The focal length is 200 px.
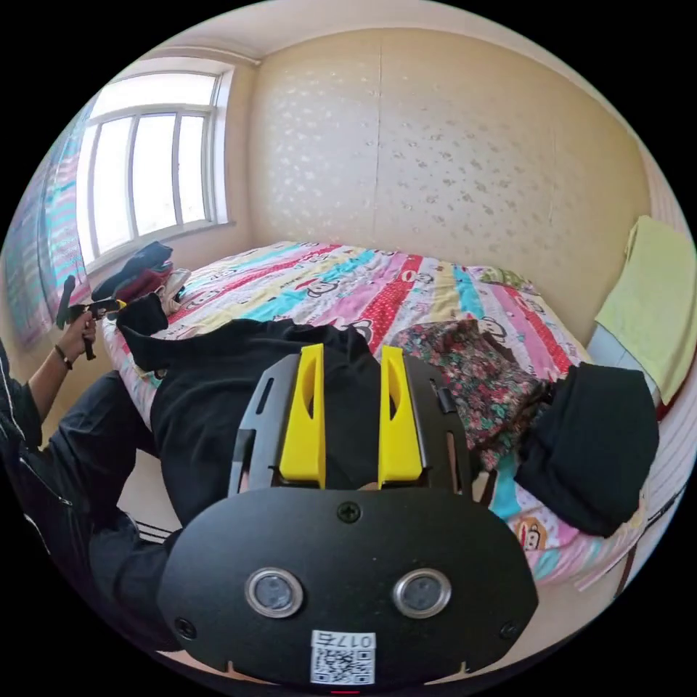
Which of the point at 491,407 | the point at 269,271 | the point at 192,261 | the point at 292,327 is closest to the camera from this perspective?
the point at 491,407

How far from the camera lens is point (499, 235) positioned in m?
1.18

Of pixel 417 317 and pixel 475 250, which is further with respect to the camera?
pixel 475 250

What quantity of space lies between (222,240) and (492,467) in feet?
8.43

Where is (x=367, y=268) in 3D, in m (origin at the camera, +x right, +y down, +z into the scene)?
(0.109, -0.537, 1.186)

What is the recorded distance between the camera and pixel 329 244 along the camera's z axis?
1.77 meters

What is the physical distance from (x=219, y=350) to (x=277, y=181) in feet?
7.08

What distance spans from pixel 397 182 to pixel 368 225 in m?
0.46

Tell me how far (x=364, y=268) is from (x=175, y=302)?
104.5cm

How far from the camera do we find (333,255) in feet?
4.56

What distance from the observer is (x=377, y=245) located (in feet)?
5.39

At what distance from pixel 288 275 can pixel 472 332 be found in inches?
35.10

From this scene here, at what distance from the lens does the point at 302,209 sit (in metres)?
1.69

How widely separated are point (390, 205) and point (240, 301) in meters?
1.46

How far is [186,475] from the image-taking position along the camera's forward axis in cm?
22.4

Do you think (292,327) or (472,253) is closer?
(292,327)

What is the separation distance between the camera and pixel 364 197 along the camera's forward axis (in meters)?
1.44

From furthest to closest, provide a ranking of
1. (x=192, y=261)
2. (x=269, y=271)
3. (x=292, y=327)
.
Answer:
(x=192, y=261) > (x=269, y=271) > (x=292, y=327)

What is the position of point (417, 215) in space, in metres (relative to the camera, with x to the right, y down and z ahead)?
(0.558, -1.139, 1.373)

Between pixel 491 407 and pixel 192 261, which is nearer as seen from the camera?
pixel 491 407

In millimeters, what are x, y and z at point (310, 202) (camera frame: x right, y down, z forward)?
(-378, -1480, 1623)

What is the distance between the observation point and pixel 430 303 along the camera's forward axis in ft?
2.62

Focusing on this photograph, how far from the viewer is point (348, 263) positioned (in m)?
1.24
